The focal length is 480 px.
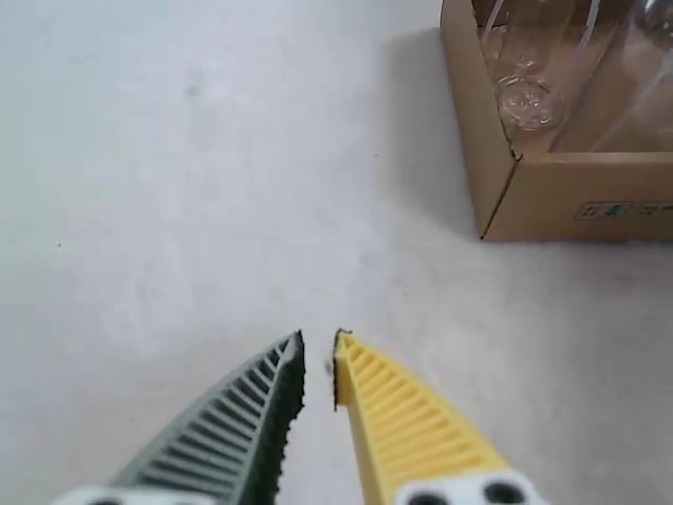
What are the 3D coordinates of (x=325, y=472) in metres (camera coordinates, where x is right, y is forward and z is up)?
(-0.001, 0.163, -0.077)

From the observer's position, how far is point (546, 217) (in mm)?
183

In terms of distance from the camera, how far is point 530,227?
19.0cm

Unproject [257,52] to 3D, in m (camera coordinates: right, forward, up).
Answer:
(-0.035, 0.242, 0.099)

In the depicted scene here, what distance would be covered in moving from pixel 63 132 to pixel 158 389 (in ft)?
0.419

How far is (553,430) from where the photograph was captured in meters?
0.169

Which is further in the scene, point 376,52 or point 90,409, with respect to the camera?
point 376,52

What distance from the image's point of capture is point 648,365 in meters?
0.175

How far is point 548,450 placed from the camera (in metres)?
0.167

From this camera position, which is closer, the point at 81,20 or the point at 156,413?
the point at 156,413

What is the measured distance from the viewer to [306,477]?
16.3 cm

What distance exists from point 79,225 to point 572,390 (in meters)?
0.202

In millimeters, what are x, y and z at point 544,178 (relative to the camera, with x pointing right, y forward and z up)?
(71, 158, 23)

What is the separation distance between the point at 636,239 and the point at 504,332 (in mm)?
72

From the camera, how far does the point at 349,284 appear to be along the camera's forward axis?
19.1 centimetres

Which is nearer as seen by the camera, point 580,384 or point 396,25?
point 580,384

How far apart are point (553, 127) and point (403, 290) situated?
0.348ft

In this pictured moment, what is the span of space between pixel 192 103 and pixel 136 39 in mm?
52

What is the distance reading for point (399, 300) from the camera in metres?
0.189

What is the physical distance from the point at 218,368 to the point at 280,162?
94 millimetres

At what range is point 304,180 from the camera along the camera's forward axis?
213 mm
